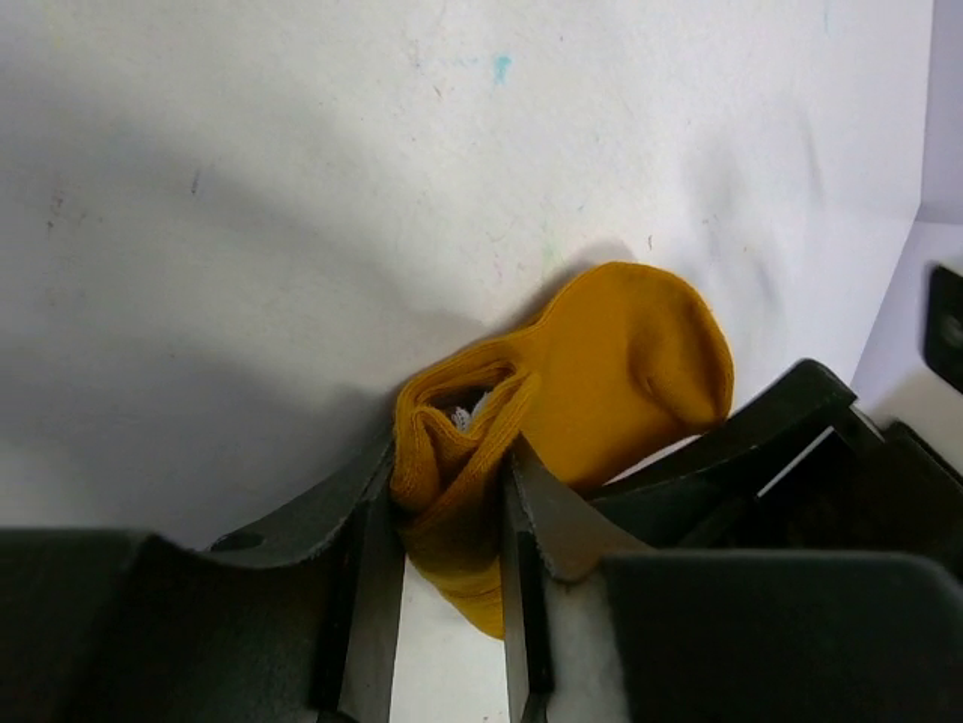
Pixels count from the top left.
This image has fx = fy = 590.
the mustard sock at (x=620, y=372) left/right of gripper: right
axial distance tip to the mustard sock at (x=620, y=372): 1.7 inches
